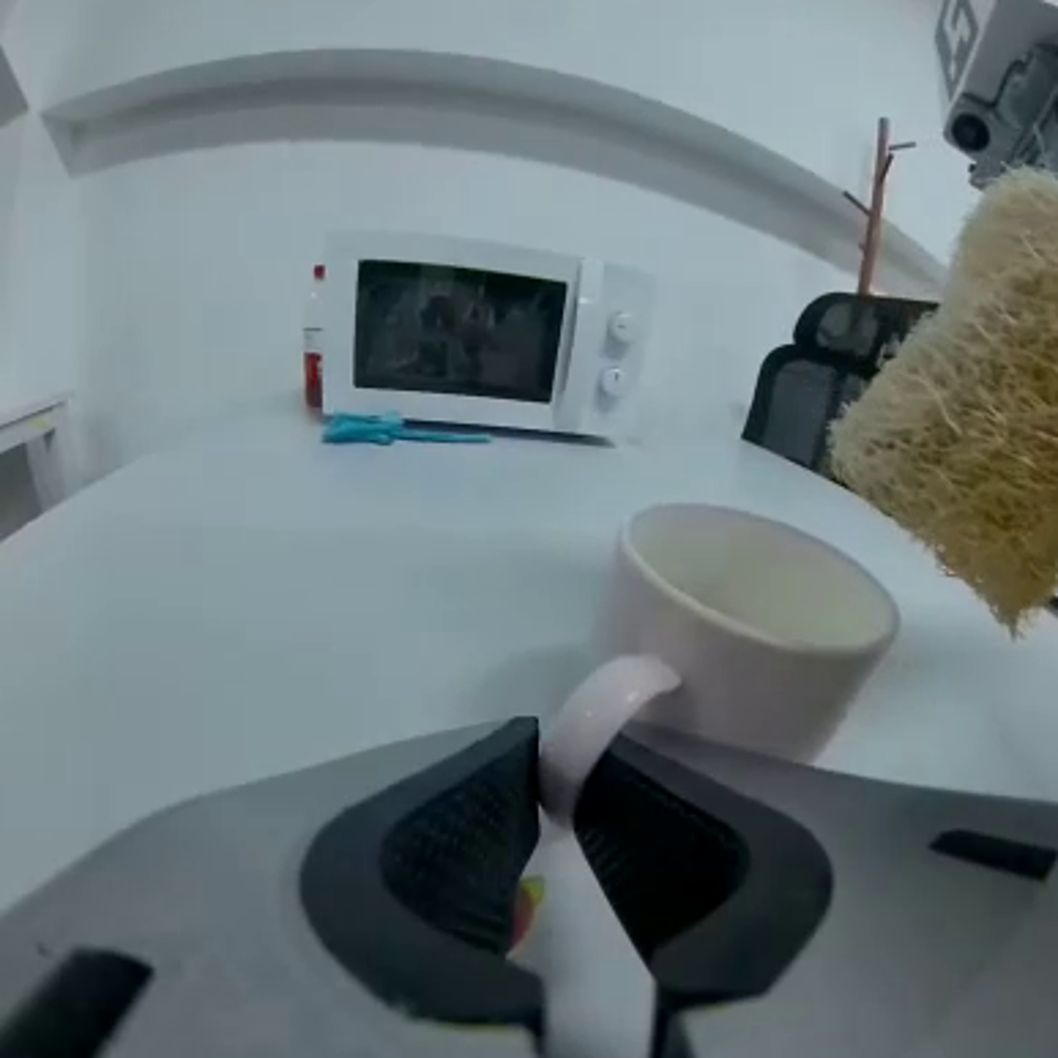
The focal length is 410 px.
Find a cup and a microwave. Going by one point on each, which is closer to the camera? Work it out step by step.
Cup: at (744, 632), depth: about 8.5 cm
Microwave: at (438, 329), depth: about 48.9 cm
Comparison: 8.5 < 48.9
Closer to the camera: cup
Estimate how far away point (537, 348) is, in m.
0.520
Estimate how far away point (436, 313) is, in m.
0.478
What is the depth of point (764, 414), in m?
0.919
